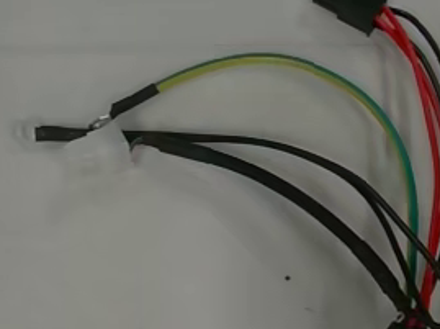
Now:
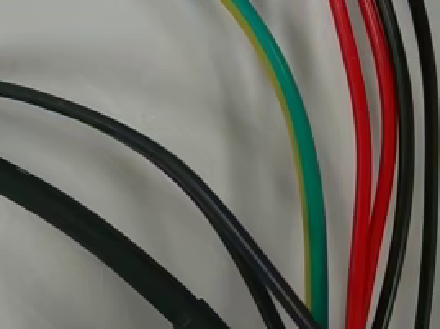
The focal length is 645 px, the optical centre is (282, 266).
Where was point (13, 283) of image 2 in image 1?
[256, 239]
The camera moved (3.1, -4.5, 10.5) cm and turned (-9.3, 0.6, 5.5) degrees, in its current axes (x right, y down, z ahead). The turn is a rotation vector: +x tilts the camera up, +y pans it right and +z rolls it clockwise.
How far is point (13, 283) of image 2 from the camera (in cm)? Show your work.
Same point in image 1: (256, 239)
Lens distortion: small
Corrected for the turn = (256, 239) rotated by (9.3, -0.6, -5.5) degrees = (241, 136)
Parallax in x = 241 - 13 = 228 px
Pixels from centre = 241 - 282 = -41 px
Depth = (focal length × move right - pixels from centre × move ahead) / parallax = (645 × 3.1 - (-41) × 10.5) / 228 = (1999.5 - (-430.5)) / 228 = 2430 / 228 = 10.7 cm
